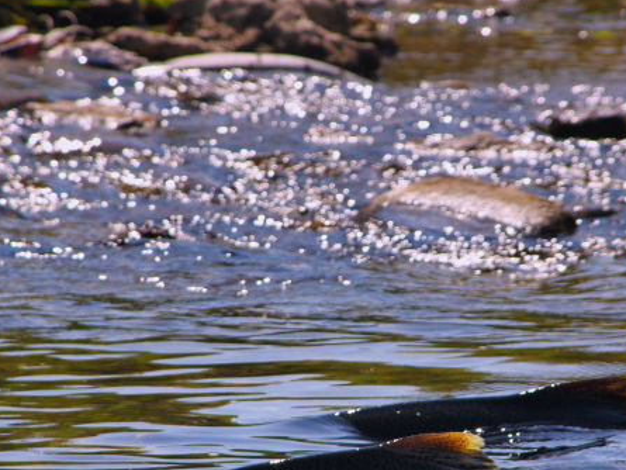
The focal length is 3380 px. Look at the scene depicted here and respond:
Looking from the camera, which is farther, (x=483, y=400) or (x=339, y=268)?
(x=339, y=268)

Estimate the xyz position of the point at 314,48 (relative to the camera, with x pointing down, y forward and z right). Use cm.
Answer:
(-98, 1779, 1)

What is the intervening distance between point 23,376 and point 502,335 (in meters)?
1.43

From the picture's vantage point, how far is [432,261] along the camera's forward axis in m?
10.6

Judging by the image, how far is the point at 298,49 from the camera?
17.8 m

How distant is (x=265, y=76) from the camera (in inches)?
667

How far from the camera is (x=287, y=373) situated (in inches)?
304

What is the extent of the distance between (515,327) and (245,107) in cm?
690

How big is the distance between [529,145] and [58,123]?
2091 millimetres

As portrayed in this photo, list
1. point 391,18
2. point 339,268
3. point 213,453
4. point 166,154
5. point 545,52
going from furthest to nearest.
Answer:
point 391,18, point 545,52, point 166,154, point 339,268, point 213,453

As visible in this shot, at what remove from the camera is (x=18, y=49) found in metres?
18.1

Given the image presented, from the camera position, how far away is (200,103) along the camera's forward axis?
51.8ft

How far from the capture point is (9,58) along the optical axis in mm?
17973

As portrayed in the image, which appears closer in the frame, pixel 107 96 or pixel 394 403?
pixel 394 403

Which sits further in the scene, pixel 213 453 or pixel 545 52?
pixel 545 52

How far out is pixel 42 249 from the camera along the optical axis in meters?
10.7

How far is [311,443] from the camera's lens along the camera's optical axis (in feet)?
21.0

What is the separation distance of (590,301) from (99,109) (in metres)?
5.65

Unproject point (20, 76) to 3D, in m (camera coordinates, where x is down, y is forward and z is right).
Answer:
(-0.79, 16.89, -1.46)

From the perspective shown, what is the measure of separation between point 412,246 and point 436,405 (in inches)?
165

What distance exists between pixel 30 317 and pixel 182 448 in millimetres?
2650

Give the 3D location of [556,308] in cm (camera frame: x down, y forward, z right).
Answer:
(20, 925, 67)

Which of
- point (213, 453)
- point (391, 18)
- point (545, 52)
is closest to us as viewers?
point (213, 453)
